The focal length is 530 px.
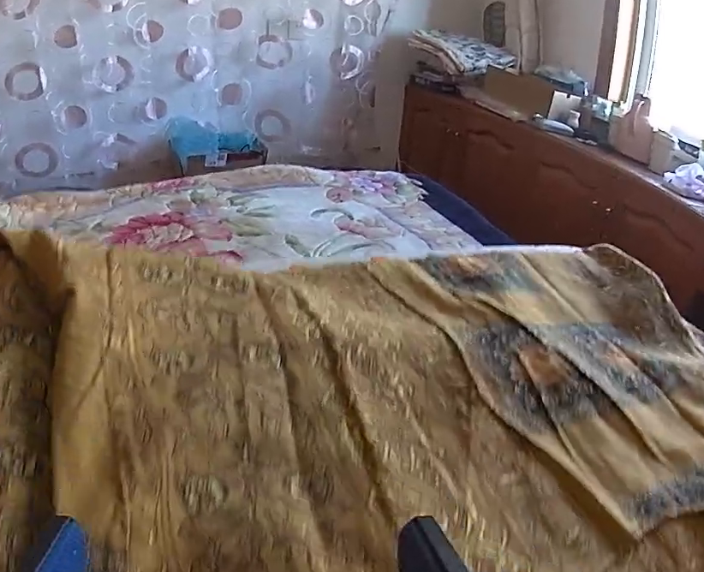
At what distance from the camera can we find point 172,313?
25.9cm

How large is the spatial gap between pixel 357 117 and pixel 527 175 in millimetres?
786

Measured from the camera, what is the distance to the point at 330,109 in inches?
84.32

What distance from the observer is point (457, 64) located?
1976mm

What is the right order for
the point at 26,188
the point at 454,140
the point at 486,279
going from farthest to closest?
the point at 454,140
the point at 26,188
the point at 486,279

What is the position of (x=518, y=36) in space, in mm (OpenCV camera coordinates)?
(740, -1074, 2005)

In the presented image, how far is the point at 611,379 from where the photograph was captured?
0.341 metres

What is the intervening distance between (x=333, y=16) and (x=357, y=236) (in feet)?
4.218

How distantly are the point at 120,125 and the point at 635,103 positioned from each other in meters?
1.850

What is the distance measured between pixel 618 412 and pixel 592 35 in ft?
6.738

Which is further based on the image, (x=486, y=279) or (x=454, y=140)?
(x=454, y=140)

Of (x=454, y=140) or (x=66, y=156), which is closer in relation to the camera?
(x=66, y=156)

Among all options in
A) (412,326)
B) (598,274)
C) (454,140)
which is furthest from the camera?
(454,140)

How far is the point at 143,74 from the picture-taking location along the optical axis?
1759 mm

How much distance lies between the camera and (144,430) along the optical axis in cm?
20.0

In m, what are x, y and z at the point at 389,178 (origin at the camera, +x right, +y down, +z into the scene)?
(0.120, -0.328, 1.597)

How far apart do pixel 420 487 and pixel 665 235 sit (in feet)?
4.782

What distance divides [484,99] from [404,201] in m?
0.825

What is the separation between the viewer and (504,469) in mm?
253

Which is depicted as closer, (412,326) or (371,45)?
(412,326)

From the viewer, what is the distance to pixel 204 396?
8.97 inches

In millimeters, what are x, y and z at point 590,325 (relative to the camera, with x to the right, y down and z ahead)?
(197, 23, 405)

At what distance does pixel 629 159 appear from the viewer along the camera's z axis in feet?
5.321
